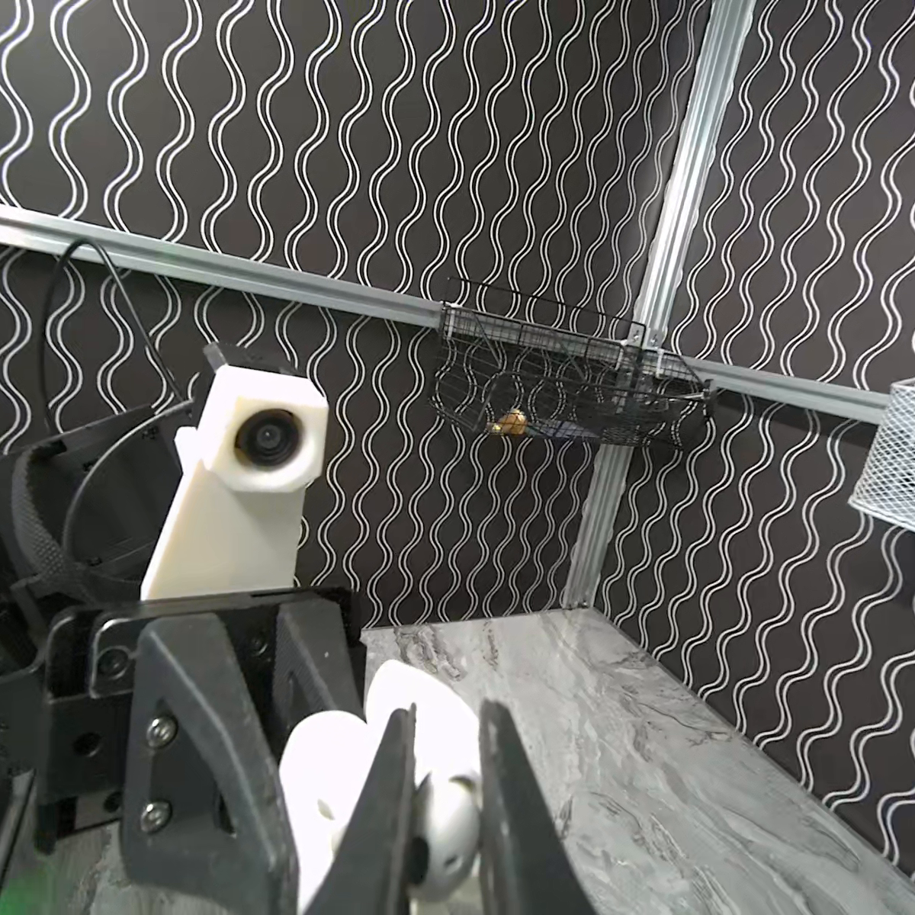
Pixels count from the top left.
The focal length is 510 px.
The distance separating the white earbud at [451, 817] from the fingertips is 13 millimeters.
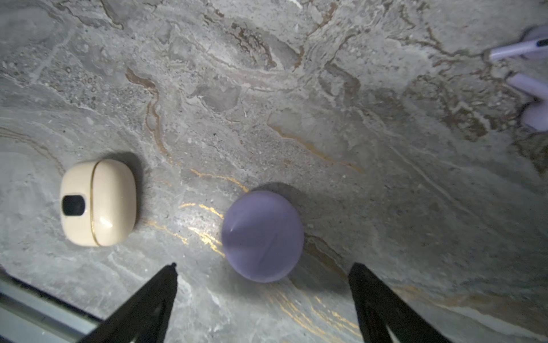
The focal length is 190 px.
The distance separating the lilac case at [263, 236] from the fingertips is 18 millimeters.
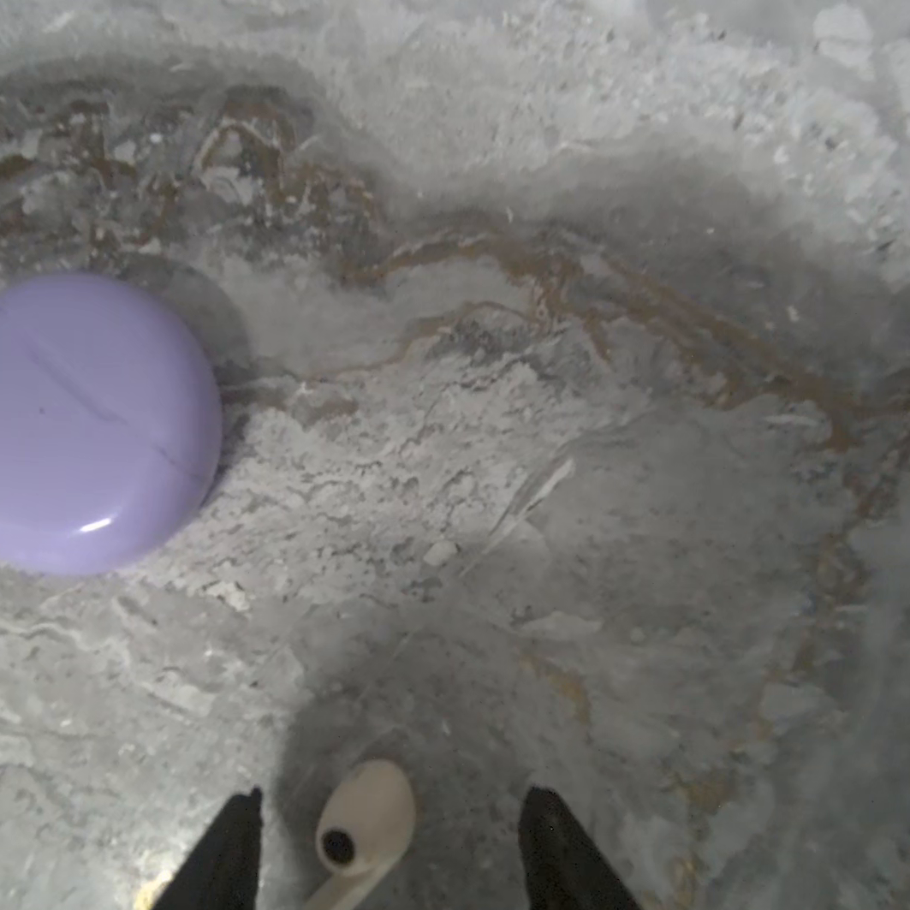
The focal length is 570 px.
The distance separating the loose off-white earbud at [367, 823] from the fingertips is 5 millimeters.
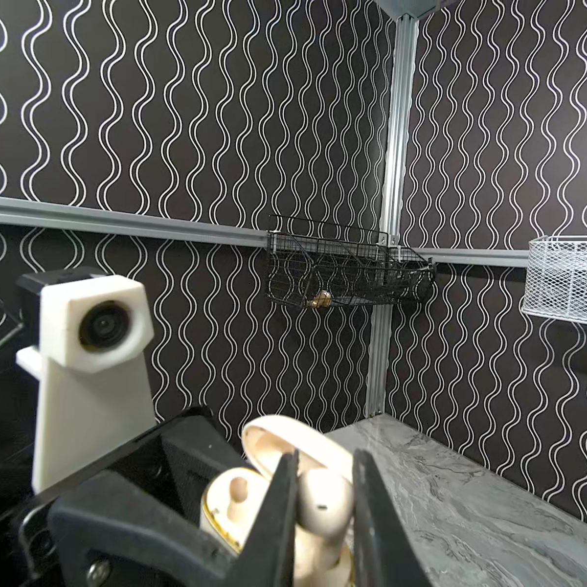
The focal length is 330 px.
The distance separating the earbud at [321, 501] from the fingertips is 19 millimeters.
